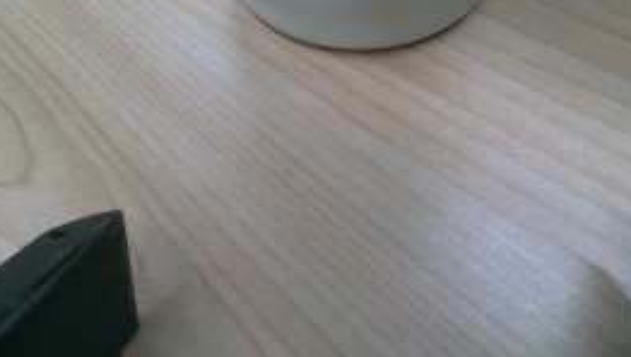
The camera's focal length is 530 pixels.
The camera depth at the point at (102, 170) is 10.9 cm.
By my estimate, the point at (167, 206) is 10.5 cm from the camera.
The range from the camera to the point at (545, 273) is 9.5 cm.
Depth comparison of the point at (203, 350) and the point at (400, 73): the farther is the point at (400, 73).
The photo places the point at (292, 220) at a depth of 10.2 cm.
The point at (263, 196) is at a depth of 10.5 cm.
